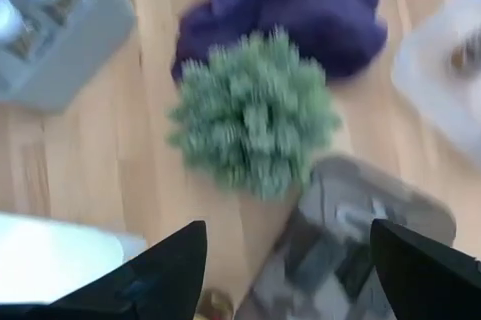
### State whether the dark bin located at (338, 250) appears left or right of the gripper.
For the dark bin located at (338, 250), it's right.

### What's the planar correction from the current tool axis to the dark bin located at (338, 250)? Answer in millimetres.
It's 62 mm to the right and 106 mm down.

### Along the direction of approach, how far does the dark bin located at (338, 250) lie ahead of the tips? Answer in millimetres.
Roughly 155 mm.

